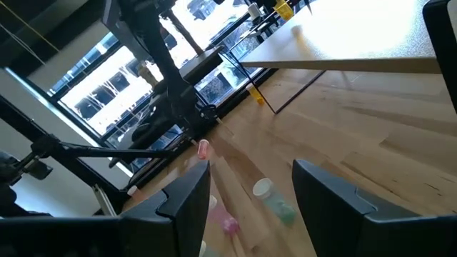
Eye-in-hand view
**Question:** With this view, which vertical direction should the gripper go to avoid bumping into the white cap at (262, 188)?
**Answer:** up

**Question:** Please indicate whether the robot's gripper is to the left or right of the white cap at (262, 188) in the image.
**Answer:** left

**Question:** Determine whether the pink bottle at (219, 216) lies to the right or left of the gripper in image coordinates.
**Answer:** left

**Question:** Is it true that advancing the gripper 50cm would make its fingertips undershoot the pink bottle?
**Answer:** no

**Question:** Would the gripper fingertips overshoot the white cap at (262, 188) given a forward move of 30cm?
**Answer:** yes

